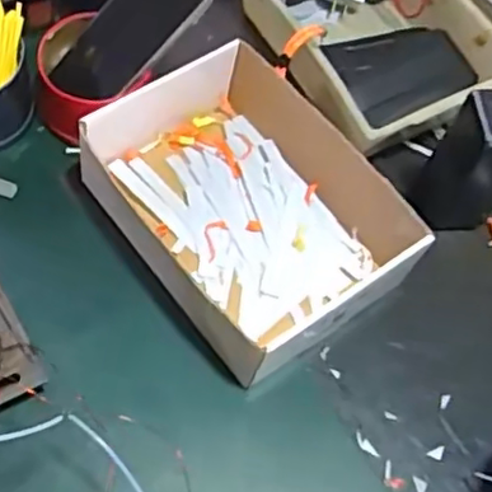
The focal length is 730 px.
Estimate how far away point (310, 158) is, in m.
0.58
